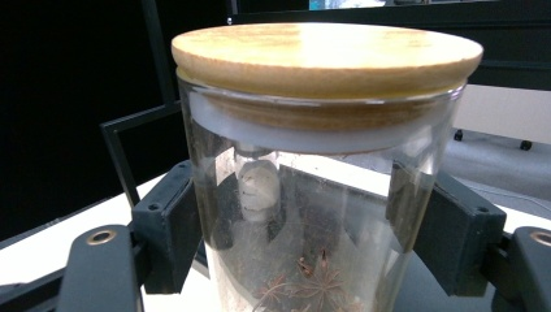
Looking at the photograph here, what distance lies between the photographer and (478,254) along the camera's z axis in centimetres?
7.1

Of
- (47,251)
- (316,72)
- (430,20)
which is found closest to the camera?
(316,72)

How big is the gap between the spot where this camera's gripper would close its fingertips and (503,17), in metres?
0.23

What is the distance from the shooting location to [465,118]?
1325mm

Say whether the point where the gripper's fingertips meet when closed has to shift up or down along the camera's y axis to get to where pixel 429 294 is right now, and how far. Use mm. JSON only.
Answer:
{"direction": "down", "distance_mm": 111}

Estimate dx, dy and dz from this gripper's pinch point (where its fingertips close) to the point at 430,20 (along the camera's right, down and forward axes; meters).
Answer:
(0.130, -0.128, 0.138)

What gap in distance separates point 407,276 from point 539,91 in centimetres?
132.7

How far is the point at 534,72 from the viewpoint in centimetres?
22.3

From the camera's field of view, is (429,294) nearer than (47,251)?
Yes

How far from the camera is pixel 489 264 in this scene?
2.76 inches

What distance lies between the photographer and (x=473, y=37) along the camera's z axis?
23.7 centimetres

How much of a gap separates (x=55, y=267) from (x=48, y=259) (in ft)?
0.06

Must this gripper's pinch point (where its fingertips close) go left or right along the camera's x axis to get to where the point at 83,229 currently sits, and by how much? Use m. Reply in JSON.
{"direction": "left", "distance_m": 0.243}

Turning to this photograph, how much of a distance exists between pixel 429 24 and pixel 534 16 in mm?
70

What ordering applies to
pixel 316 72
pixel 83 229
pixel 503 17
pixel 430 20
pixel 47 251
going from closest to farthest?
pixel 316 72, pixel 503 17, pixel 430 20, pixel 47 251, pixel 83 229

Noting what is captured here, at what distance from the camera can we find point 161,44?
0.987 ft

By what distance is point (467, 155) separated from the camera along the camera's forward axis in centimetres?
183.1

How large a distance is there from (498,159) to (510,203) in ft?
1.67

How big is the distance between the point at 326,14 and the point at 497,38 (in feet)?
0.51

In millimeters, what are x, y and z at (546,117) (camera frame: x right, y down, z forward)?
(1096, -155, 1134)

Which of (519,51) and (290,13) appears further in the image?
(290,13)

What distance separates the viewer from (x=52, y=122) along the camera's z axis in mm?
662

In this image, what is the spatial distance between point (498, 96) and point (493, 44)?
1264mm

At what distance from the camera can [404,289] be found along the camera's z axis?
244 mm

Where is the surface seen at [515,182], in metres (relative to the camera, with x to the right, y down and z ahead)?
(1.317, 0.146, 1.535)

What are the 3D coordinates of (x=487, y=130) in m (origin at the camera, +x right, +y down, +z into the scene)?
(0.978, -0.117, 1.287)
